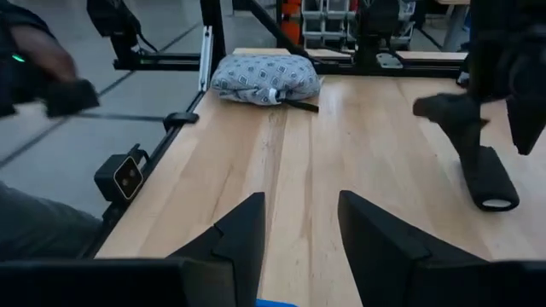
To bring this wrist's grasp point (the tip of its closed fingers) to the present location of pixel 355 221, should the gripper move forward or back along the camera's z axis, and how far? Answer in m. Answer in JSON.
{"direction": "back", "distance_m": 0.022}

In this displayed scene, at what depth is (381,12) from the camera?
22.15 inches

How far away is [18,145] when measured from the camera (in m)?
1.937

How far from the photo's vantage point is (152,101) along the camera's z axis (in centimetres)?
240.1

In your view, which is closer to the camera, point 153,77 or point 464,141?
point 464,141

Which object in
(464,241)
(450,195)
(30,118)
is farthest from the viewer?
(30,118)

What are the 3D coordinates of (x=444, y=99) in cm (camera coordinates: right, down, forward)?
(17.6, -5.8, 28.4)

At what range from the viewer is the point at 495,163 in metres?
0.360

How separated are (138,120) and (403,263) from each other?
2394 mm

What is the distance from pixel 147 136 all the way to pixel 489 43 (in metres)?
2.052

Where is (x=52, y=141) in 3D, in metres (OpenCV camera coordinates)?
(-1.605, -0.100, 1.975)

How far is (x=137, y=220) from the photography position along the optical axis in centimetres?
33.1

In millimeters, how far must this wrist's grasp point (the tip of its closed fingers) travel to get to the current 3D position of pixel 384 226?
40

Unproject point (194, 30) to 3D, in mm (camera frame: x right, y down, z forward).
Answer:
(-1087, -1709, 3757)

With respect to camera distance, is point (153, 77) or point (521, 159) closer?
point (521, 159)

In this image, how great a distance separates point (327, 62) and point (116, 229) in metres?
0.562

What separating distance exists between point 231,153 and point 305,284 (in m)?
0.230

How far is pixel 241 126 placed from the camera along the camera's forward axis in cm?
49.1

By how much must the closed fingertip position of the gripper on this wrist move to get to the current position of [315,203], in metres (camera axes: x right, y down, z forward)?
(0.041, 0.043, 0.239)

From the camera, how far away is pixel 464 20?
2250 millimetres

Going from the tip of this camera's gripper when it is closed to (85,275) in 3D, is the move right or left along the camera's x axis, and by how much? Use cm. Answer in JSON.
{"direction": "left", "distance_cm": 3.5}

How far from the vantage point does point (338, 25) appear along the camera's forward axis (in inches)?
82.96

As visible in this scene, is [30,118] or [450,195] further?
[30,118]

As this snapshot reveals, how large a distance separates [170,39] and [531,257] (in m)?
3.835

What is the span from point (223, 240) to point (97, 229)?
330 mm

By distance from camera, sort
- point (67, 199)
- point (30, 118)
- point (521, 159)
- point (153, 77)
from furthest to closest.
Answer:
point (153, 77) > point (30, 118) > point (67, 199) > point (521, 159)

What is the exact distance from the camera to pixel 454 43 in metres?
2.412
